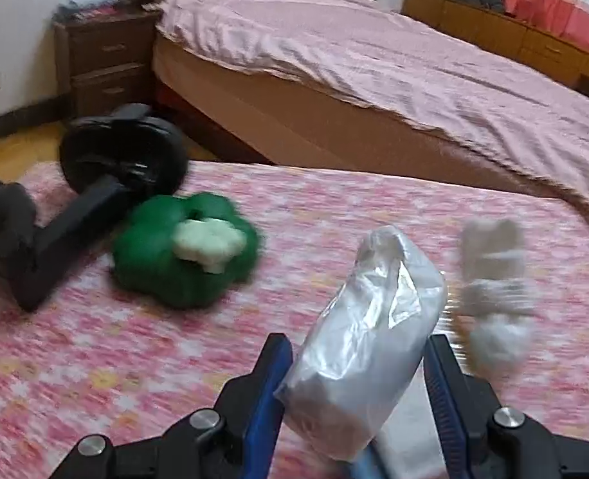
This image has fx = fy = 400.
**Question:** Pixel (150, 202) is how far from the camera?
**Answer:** approximately 9.7 inches

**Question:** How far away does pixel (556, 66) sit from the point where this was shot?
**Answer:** approximately 90.4 inches

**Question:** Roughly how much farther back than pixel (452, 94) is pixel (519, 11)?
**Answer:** approximately 61.4 inches

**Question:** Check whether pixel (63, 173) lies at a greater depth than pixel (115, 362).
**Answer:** yes

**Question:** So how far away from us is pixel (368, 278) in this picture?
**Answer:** approximately 4.5 inches

